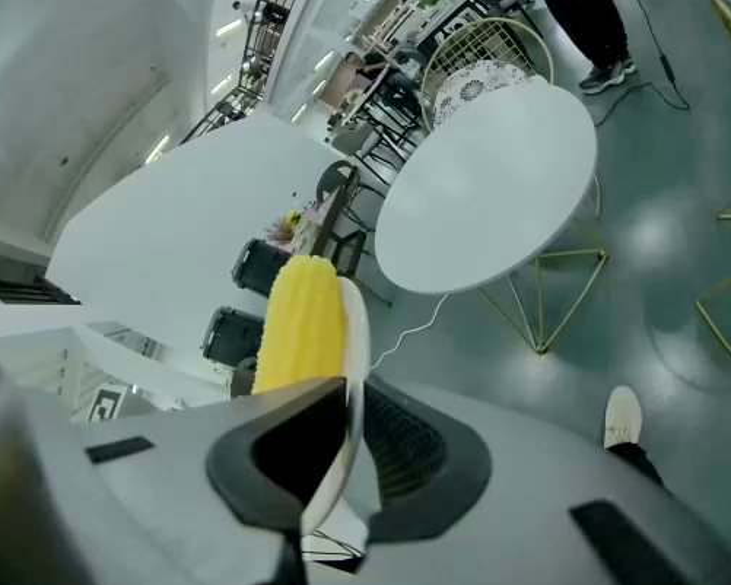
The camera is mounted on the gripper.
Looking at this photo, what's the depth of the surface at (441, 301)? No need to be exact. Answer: Approximately 114 cm.
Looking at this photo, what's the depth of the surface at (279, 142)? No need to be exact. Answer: Approximately 291 cm.
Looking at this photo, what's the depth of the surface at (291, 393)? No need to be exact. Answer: Approximately 9 cm.
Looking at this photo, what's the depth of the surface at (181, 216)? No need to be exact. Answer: Approximately 222 cm.
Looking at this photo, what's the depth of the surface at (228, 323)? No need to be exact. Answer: Approximately 207 cm.
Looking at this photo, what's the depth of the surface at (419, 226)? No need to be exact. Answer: Approximately 43 cm.
